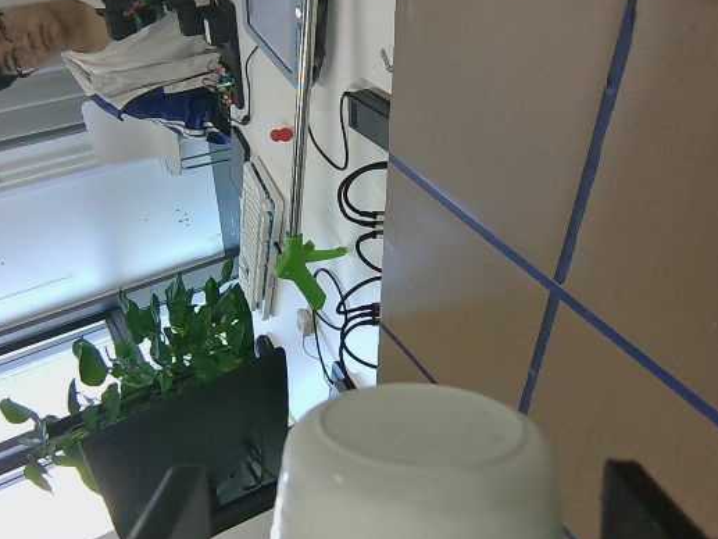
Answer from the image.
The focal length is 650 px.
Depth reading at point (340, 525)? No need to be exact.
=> 12 cm
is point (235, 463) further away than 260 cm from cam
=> No
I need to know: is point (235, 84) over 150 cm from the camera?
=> No
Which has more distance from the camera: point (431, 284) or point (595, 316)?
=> Point (431, 284)
